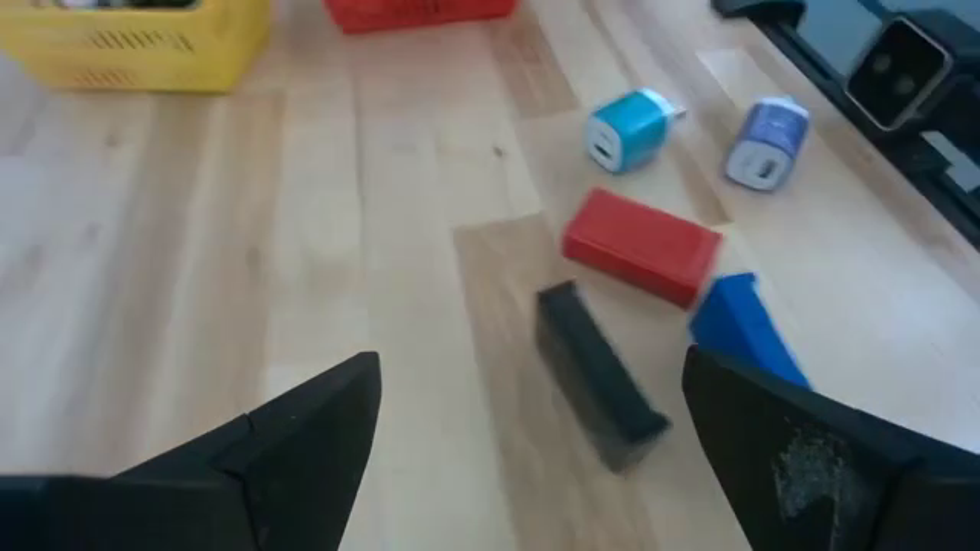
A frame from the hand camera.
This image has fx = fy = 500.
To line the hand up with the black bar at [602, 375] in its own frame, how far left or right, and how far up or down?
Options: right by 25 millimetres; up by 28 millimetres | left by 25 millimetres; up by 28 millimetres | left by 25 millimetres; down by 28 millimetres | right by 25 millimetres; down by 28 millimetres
right by 25 millimetres; down by 28 millimetres
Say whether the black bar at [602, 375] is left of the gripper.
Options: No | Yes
No
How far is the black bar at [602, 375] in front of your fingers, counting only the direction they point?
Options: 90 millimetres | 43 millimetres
43 millimetres
